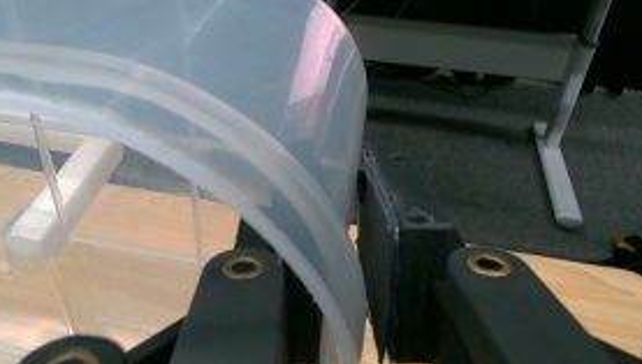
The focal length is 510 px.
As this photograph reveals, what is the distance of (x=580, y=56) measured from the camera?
1.49 meters

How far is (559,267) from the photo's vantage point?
43.3 centimetres

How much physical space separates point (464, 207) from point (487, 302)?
149.3cm

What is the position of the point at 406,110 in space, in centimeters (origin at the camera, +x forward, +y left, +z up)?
(189.6, -31.9, 27.2)

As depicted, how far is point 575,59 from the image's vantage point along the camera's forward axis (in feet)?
4.92

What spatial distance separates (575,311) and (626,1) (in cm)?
182.5

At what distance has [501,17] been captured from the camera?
1.80 metres

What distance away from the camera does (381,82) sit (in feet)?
6.74

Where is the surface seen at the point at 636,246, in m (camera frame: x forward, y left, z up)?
(1.379, -0.829, -0.169)

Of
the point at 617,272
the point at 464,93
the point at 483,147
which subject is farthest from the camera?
the point at 464,93

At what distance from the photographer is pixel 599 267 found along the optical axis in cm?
43.6

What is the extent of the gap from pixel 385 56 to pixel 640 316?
4.397 feet

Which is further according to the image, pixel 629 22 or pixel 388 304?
pixel 629 22

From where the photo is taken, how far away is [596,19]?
1431 millimetres

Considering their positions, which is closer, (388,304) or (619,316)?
(388,304)

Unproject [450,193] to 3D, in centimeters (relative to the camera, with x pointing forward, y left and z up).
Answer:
(154.8, -38.9, -3.2)

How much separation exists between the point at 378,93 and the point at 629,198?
90.5 cm

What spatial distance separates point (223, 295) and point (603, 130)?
6.761 ft

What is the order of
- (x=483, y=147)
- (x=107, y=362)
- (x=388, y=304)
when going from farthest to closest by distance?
1. (x=483, y=147)
2. (x=388, y=304)
3. (x=107, y=362)

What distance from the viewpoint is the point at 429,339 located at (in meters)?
0.08

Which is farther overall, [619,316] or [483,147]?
[483,147]

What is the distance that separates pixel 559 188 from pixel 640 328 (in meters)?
1.24

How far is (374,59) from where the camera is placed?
1651 millimetres
